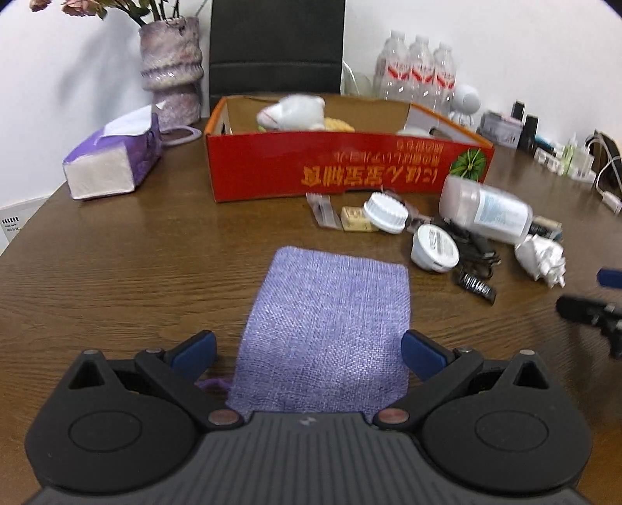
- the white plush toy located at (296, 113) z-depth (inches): 9.3
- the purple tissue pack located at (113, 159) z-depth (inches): 10.2
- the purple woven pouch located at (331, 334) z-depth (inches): 6.4
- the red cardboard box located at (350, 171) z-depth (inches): 10.9
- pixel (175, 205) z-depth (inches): 10.7
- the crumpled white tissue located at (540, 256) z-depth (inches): 7.3
